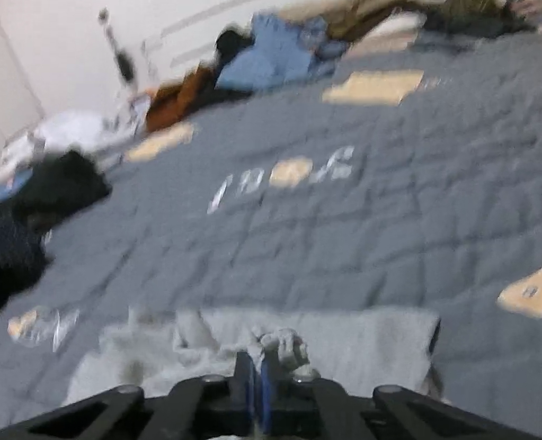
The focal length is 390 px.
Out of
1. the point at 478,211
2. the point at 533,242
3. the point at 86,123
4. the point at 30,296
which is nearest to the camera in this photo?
the point at 533,242

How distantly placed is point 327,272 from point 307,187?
16.4 centimetres

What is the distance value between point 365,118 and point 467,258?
386 mm

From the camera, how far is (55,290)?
473 mm

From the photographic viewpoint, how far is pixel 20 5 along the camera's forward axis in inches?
73.12

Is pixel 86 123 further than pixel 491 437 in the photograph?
Yes

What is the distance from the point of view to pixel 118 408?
7.2 centimetres

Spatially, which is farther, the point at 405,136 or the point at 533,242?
the point at 405,136

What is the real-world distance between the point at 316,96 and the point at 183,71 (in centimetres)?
127.8

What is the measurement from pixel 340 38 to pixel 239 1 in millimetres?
601

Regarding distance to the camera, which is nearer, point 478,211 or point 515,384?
point 515,384

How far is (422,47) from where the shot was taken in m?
0.990

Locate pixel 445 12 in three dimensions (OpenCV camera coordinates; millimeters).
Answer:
(623, -762, 1182)

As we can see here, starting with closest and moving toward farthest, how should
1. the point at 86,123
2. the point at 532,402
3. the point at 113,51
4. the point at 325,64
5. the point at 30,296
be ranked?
the point at 532,402 → the point at 30,296 → the point at 325,64 → the point at 86,123 → the point at 113,51

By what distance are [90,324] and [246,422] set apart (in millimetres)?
363

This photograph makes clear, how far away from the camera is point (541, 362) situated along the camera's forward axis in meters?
0.185

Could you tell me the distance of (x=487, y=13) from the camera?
1.010 metres

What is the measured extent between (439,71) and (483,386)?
738mm

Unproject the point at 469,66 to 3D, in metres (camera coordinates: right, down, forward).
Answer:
(0.421, -0.337, 0.722)

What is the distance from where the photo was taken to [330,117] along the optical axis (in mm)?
674

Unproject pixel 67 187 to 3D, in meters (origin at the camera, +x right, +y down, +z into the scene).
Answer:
(-0.406, -0.074, 0.718)

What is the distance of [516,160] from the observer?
37.0cm

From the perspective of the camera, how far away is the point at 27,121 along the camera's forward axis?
7.172ft
